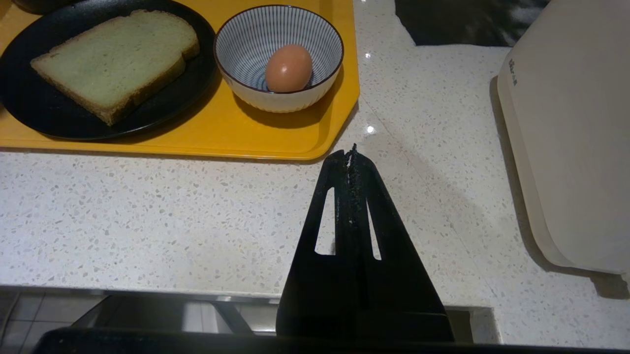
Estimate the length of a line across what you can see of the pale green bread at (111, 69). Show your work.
True span ~ 13.5 cm
Endpoints: (67, 95), (189, 25)
Span in the image = sqrt((189 - 67)**2 + (95 - 25)**2) = 141 px
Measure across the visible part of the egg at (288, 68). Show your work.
True span ~ 4.3 cm
Endpoints: (266, 68), (312, 68)
Span in the image = 312 - 266 = 46 px
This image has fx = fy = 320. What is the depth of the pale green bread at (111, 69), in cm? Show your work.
Depth = focal length * true span / span in the image = 320 * 13.5 / 141 = 30.6 cm
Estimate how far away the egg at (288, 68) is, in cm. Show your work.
Depth = focal length * true span / span in the image = 320 * 4.3 / 46 = 29.9 cm
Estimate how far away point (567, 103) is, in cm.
23.2
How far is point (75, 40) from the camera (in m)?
0.314
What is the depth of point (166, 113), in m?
0.291
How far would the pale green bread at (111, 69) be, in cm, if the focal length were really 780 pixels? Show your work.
Depth = focal length * true span / span in the image = 780 * 13.5 / 141 = 74.7 cm
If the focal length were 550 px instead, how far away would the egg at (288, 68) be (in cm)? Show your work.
Depth = focal length * true span / span in the image = 550 * 4.3 / 46 = 51.4 cm
